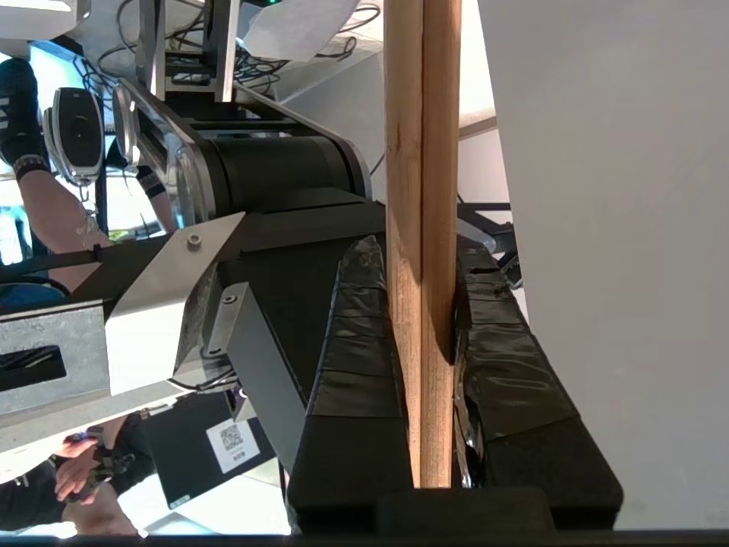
> which of the surface at (10, 402) and the surface at (568, 188) does the camera see from farther away
surface at (10, 402)
> Where along the depth axis is the surface at (193, 429), counting from the camera, in centimetres? Just the number.
97.3
> I'd like to know the distance between the surface at (186, 470) and the surface at (568, 188). [centimetres] Just the number.
97.2
> How far does the camera sit from the surface at (323, 268), in centimetres? Just the number.
39.1
